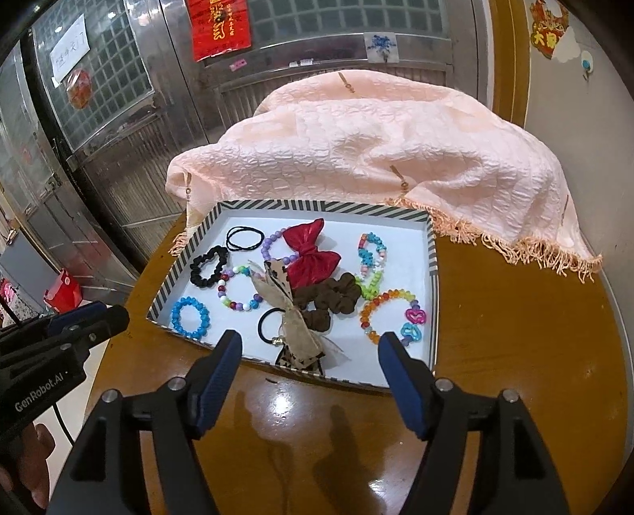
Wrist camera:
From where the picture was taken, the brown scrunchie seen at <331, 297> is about 253 millimetres away.
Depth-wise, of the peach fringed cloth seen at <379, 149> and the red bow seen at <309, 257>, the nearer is the red bow.
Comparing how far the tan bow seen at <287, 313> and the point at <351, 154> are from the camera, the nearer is the tan bow seen at <287, 313>.
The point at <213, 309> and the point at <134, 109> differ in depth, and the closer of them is the point at <213, 309>.
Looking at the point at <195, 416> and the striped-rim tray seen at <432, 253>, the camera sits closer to the point at <195, 416>.
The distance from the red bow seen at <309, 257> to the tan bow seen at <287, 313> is 81 millimetres.
